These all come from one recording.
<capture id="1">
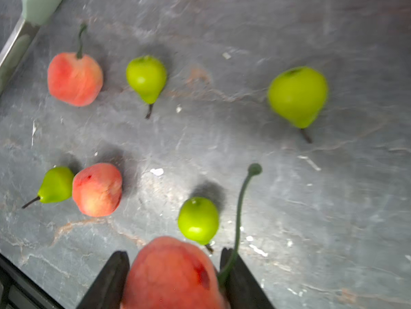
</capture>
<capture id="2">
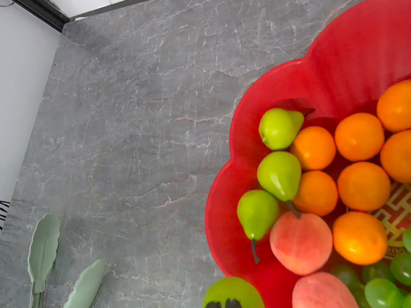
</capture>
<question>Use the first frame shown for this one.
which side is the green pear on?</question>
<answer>left</answer>
